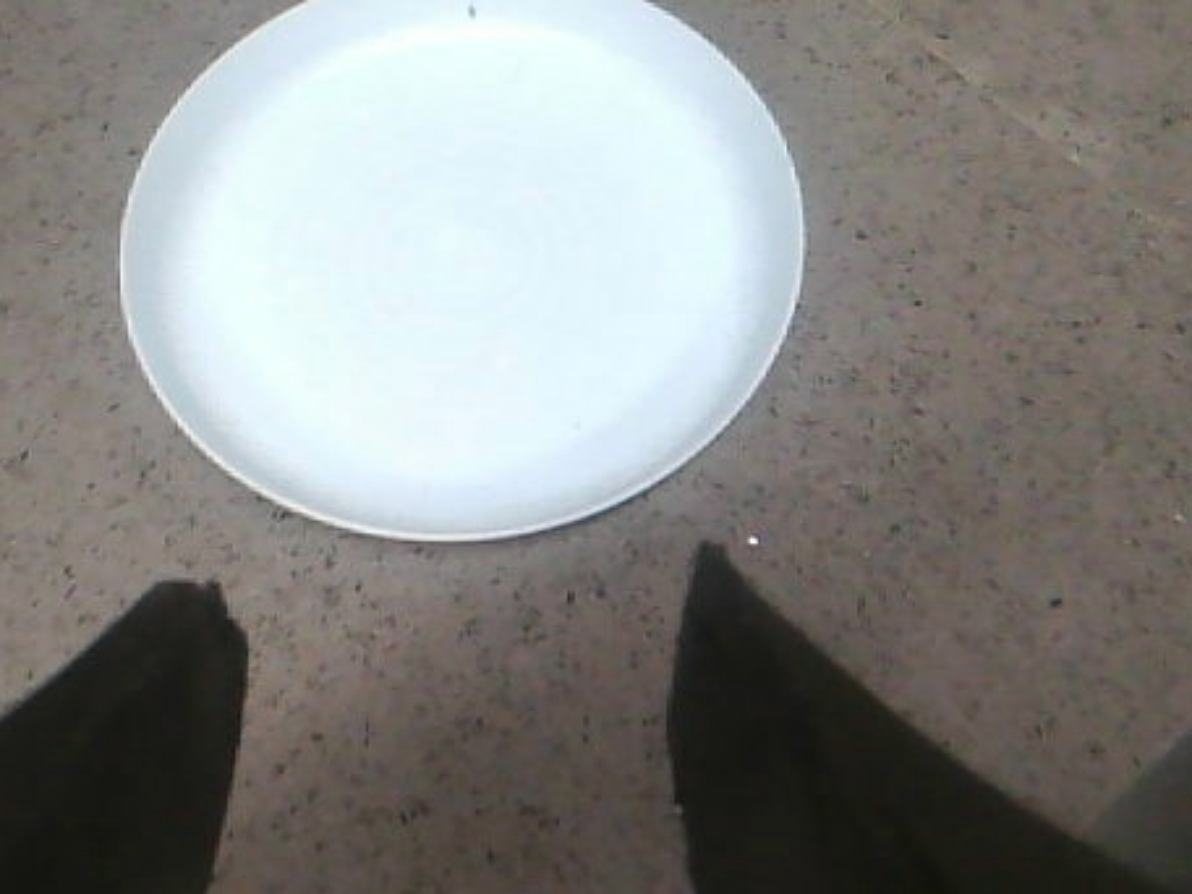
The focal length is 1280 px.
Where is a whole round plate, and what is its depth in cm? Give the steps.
Pixel: (461, 244)
Endpoints: (121, 253), (803, 253)
Apparent size = 803 - 121 = 682 px
Physical size ≈ 18.2 cm
Depth = focal length × physical size / apparent size = 1280 × 18.2 / 682 = 34.2 cm
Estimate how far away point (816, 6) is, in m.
0.39
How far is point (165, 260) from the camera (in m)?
0.35
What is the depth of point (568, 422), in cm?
33.3
